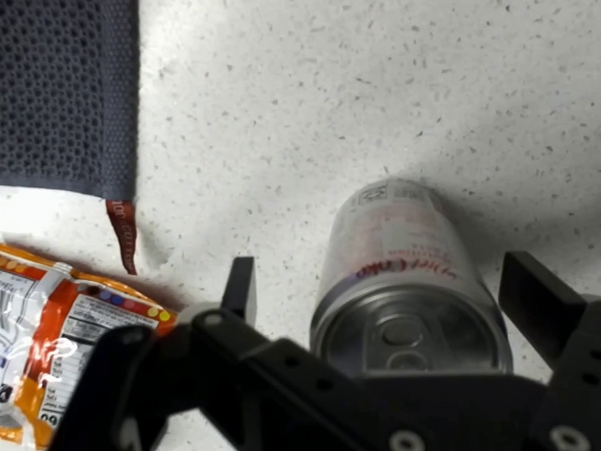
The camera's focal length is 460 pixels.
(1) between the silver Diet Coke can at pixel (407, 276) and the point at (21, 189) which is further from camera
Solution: the point at (21, 189)
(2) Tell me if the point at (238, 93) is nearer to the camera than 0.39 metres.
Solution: yes
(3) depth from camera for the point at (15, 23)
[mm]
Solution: approximately 202 millimetres
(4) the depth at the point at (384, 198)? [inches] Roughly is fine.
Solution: approximately 7 inches
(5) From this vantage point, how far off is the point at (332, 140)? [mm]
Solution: approximately 205 millimetres
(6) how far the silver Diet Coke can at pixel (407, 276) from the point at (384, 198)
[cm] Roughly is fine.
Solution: approximately 6 centimetres
